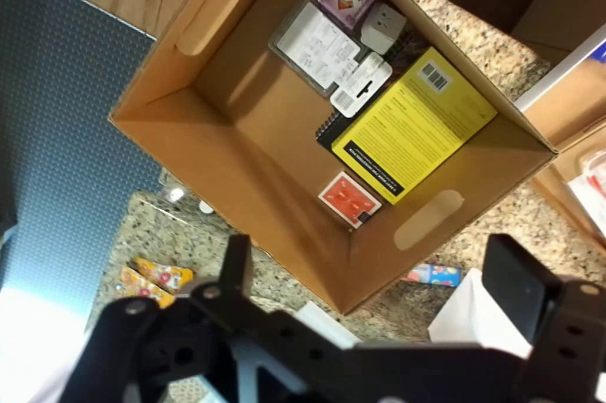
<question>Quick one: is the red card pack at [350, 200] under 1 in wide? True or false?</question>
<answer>false</answer>
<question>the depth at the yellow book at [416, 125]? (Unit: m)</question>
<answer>about 0.653 m</answer>
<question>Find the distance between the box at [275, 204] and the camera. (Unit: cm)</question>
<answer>about 65.2 cm</answer>
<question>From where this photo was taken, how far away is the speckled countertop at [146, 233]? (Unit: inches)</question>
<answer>about 29.2 in</answer>
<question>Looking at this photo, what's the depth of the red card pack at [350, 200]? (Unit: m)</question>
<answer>about 0.747 m</answer>
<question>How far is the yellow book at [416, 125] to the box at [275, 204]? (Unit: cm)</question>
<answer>about 24.6 cm</answer>
